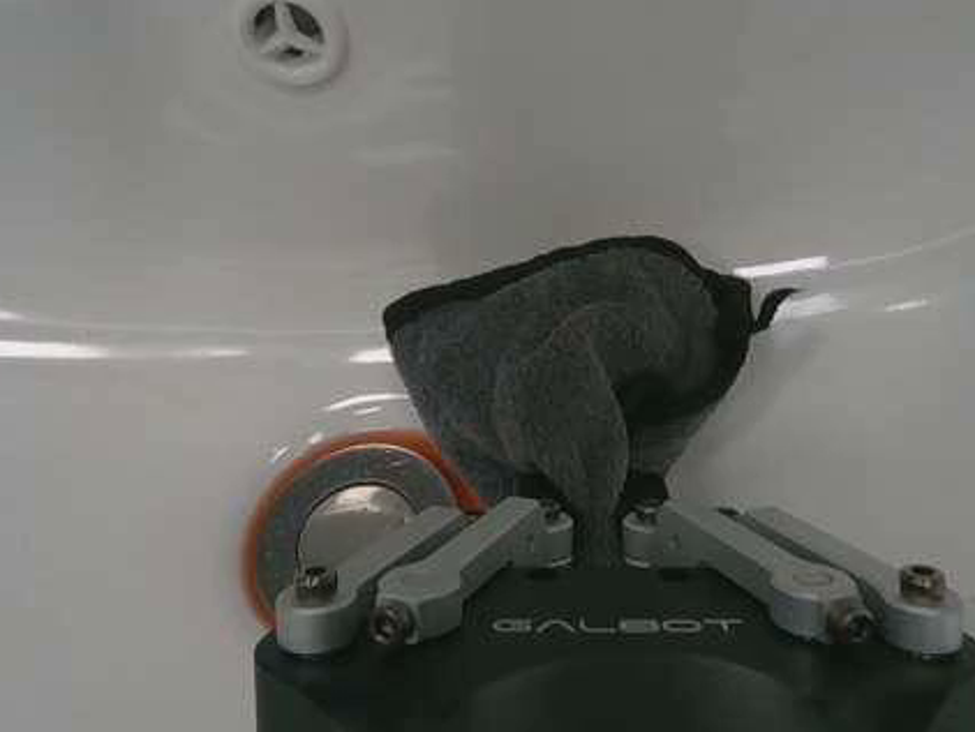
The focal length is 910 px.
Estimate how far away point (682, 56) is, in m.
0.212
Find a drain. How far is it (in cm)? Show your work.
Pixel: (292, 33)
Edges: (239, 34), (345, 34)
Size in pixels = 345 - 239 = 106 px
True size ~ 2.7 cm
Distance from the camera = focal length * true size / size in pixels = 910 * 2.7 / 106 = 23.2 cm
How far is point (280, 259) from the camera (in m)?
0.261
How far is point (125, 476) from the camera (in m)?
0.258
